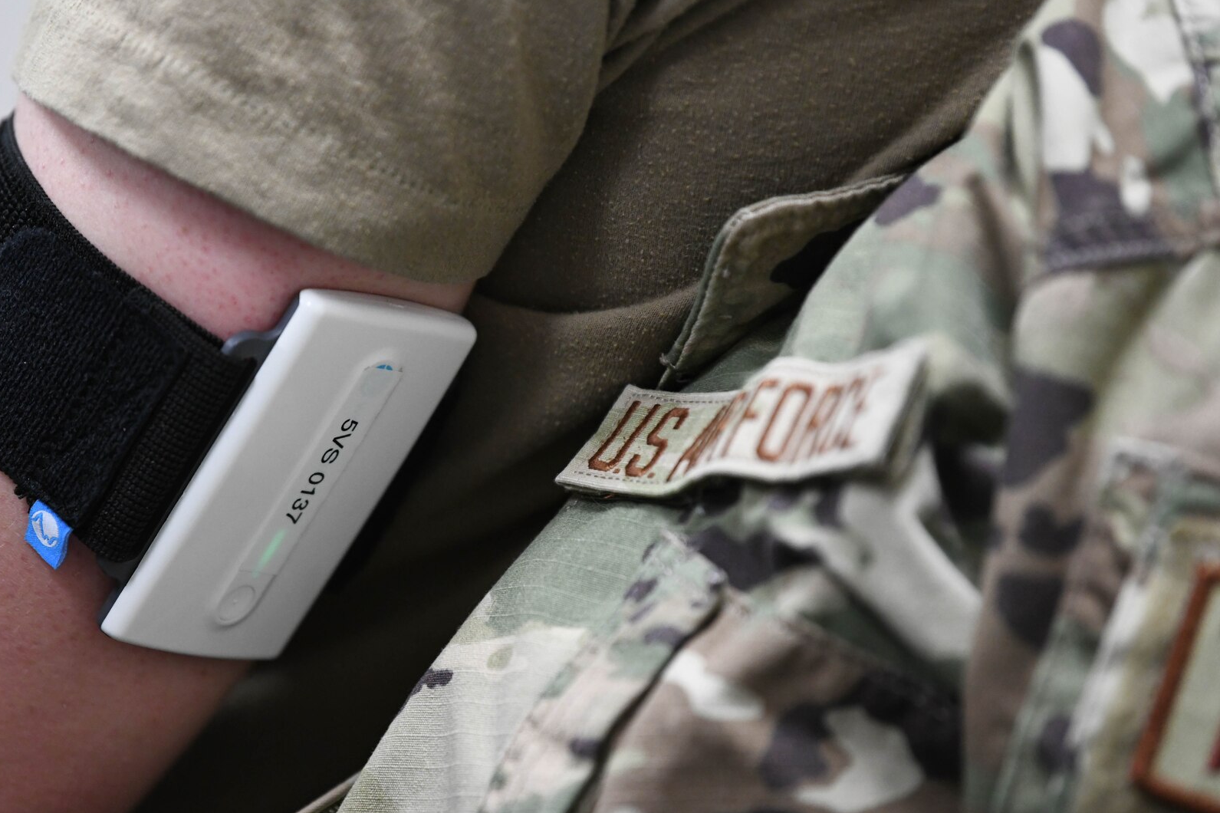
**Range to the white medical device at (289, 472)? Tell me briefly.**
It's 41 cm away.

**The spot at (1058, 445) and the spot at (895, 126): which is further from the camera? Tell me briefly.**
the spot at (895, 126)

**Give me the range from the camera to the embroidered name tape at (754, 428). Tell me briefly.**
Roughly 36 cm from the viewpoint.

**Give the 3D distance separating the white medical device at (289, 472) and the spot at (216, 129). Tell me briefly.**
Best guess: 10 cm.

